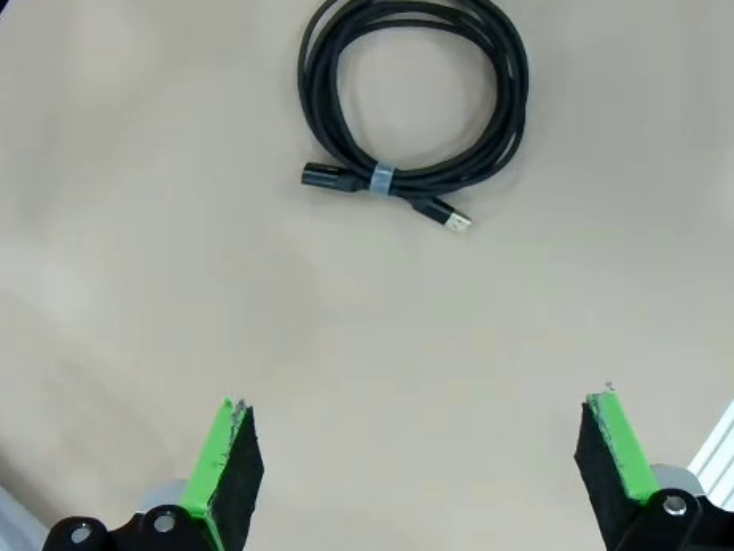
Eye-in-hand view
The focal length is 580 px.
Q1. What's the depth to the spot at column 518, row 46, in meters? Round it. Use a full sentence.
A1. The spot at column 518, row 46 sits 0.32 m from the camera.

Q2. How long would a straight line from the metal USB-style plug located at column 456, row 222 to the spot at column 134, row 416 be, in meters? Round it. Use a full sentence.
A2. The distance from the metal USB-style plug located at column 456, row 222 to the spot at column 134, row 416 is 0.25 m.

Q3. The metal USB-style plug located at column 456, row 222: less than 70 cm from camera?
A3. yes

